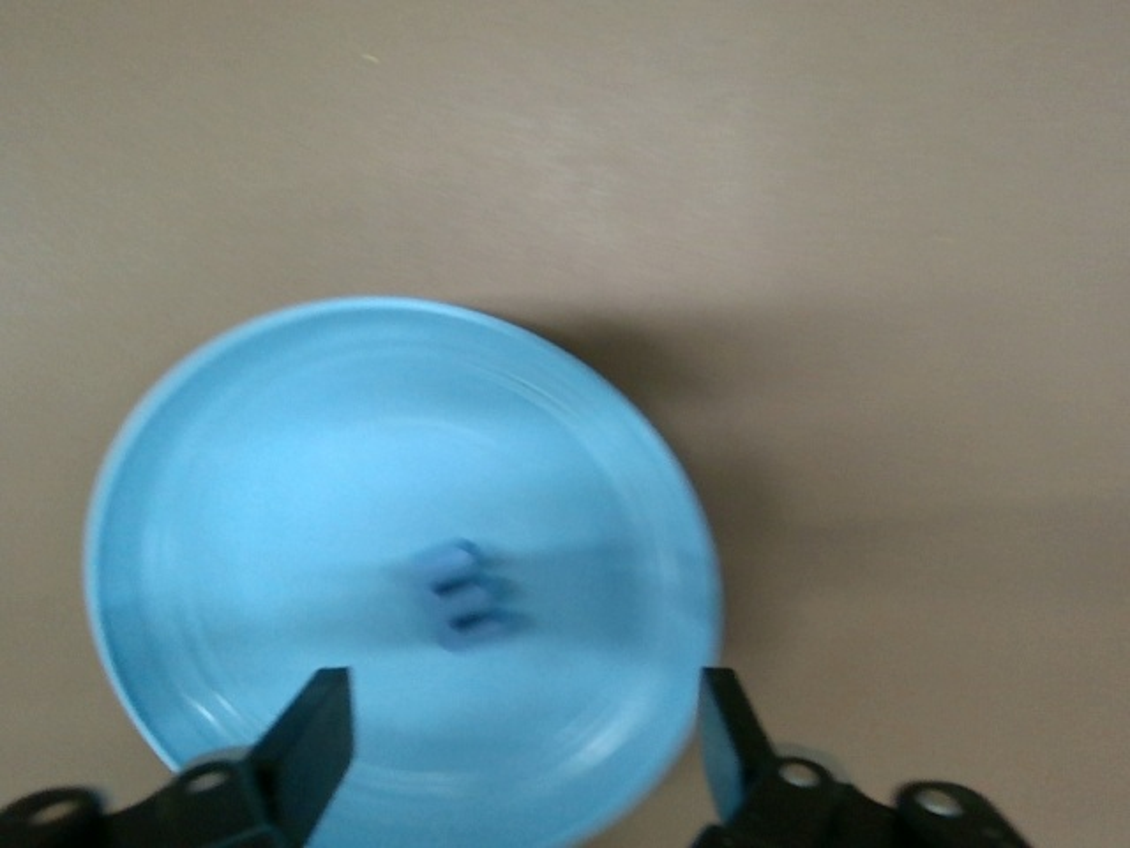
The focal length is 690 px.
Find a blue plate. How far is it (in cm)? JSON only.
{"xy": [263, 460], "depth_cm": 22.2}
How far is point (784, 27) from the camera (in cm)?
19.4
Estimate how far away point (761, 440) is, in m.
0.221
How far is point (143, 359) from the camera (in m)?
0.222
